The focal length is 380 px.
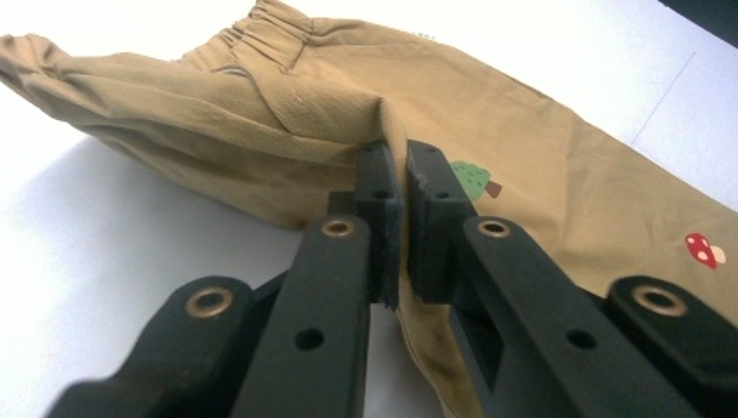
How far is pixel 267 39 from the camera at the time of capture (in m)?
0.226

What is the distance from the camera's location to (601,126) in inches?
10.82

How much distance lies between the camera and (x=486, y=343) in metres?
0.076

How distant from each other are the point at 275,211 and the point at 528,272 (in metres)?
0.127

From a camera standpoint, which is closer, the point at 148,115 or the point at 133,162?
the point at 148,115

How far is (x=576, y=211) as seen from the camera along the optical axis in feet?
0.725

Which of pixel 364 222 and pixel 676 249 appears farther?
pixel 676 249

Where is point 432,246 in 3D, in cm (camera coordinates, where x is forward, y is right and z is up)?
(8.9, 1.5, -0.9)

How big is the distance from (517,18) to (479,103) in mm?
130

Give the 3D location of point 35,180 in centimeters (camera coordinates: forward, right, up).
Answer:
(17.1, -15.2, 1.3)

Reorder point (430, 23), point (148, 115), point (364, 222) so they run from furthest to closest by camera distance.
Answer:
point (430, 23) → point (148, 115) → point (364, 222)

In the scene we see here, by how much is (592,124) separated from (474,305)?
0.824 ft

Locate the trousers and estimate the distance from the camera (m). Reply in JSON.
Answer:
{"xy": [261, 96], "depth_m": 0.131}

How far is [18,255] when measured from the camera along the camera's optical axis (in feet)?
0.505

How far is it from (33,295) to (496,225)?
0.577 feet

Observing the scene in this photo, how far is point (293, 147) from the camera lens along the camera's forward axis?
0.136 m

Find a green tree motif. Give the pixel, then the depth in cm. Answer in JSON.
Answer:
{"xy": [472, 180], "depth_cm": 20.2}

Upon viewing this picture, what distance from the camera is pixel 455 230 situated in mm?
86

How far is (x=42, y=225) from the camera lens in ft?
0.530
